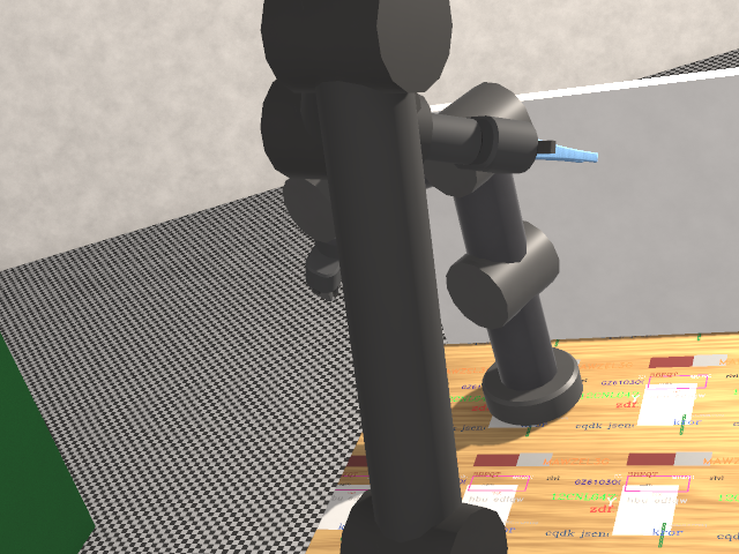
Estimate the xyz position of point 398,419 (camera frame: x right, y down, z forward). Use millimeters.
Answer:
(23, 111, 1059)

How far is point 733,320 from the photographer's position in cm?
178.3

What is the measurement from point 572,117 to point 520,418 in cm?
39.5

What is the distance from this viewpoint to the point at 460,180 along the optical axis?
54.76 inches

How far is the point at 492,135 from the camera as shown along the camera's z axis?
122.0cm

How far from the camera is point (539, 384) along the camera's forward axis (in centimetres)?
154.3

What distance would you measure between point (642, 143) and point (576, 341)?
0.842 ft

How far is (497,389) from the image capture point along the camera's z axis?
61.50 inches

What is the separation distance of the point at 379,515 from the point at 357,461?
473 millimetres

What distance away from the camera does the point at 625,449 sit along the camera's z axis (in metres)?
1.47

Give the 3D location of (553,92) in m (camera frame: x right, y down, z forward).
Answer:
(0.228, -0.228, 1.689)

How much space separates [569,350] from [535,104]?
308 millimetres

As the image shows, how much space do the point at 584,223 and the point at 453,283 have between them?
0.34m

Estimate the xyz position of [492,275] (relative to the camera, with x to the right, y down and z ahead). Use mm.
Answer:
(131, -2, 1446)

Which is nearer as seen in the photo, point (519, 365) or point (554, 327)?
point (519, 365)

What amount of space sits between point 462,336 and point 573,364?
38.3 cm

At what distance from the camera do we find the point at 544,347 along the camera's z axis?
152.8 centimetres

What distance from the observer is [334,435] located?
295.8cm

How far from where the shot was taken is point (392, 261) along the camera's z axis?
1018 millimetres
